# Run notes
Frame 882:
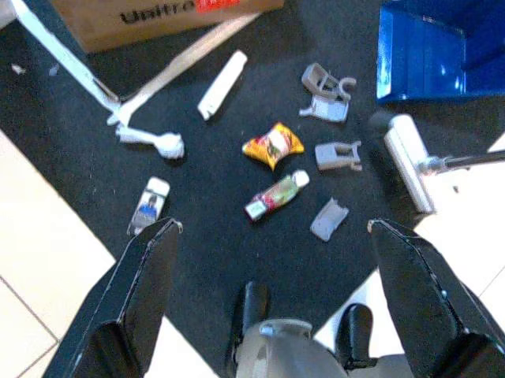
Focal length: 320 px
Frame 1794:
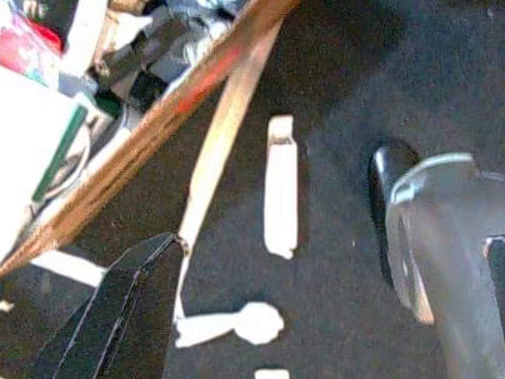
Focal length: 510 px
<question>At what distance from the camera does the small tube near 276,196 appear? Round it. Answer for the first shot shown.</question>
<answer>I'd estimate 68 cm.</answer>
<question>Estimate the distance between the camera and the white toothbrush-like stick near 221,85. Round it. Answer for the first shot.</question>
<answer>Approximately 69 cm.</answer>
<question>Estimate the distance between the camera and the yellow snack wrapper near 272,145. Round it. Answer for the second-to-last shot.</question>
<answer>I'd estimate 67 cm.</answer>
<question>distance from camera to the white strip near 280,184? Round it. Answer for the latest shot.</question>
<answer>I'd estimate 62 cm.</answer>
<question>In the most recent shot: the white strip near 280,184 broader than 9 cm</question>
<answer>No</answer>
